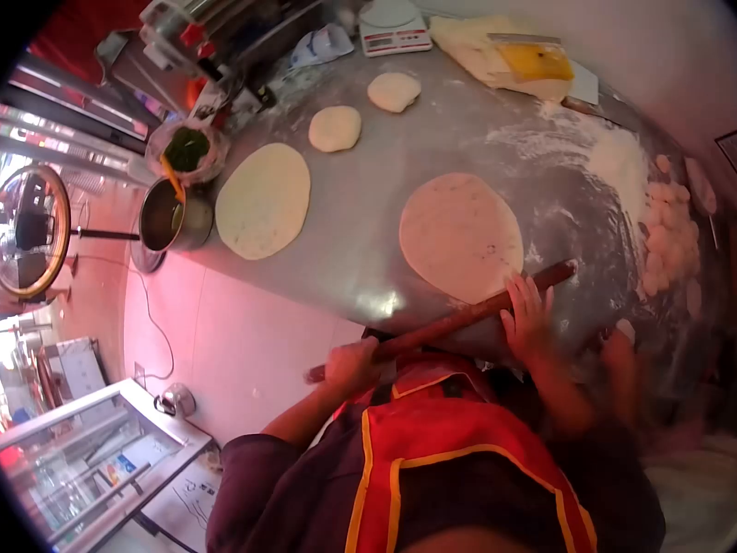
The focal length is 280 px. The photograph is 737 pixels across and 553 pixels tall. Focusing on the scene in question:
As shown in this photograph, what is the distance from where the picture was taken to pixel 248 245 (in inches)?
20.68

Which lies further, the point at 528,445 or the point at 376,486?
the point at 528,445

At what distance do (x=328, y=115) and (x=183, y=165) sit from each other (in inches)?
14.66

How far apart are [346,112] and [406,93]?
123 mm

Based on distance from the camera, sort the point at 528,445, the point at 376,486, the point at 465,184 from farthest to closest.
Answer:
the point at 465,184
the point at 528,445
the point at 376,486

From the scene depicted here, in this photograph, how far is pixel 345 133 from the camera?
0.484 meters

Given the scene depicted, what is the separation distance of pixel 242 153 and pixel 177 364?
4.934 feet

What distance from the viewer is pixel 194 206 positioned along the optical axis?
496 millimetres

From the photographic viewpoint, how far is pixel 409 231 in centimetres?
49.4

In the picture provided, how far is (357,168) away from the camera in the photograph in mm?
505

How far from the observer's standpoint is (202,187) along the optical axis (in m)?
0.526

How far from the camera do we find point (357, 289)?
51.8cm

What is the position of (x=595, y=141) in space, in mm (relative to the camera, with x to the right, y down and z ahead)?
(520, -322, 443)

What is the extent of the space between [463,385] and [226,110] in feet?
2.537

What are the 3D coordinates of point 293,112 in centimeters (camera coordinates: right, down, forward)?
(-16.6, -34.8, 51.7)

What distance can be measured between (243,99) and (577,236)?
2.458ft

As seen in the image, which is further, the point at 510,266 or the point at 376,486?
the point at 510,266

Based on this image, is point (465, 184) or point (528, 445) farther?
point (465, 184)

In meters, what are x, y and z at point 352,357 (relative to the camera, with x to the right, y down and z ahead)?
(-0.027, 0.132, 0.449)

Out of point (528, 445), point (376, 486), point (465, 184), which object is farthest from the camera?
point (465, 184)

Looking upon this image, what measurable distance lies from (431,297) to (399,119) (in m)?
0.353

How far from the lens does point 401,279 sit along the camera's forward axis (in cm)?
50.7

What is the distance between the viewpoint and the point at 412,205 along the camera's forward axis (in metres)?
0.492
